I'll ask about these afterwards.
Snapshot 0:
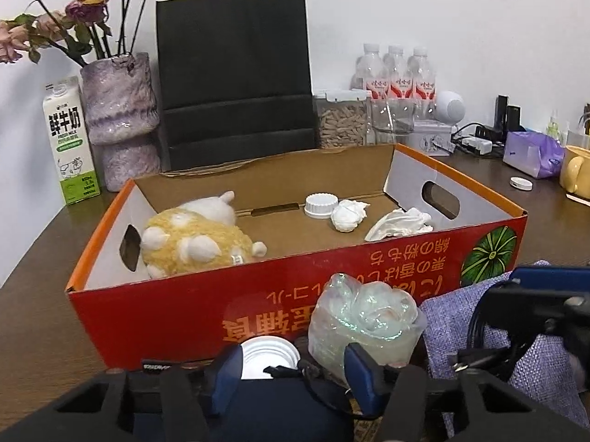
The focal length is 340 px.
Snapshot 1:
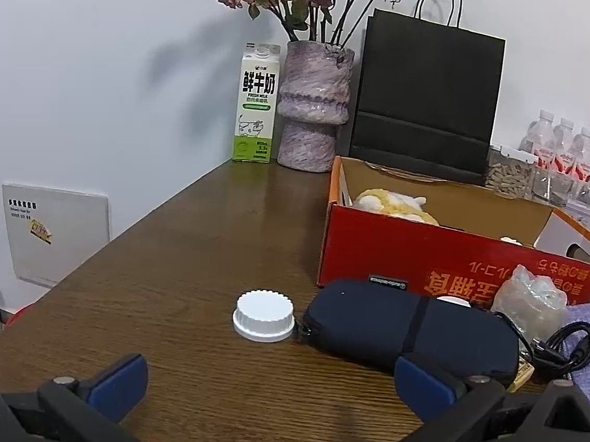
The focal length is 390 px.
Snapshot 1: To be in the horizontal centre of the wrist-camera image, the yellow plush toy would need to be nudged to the left.
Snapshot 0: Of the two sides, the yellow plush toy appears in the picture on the left.
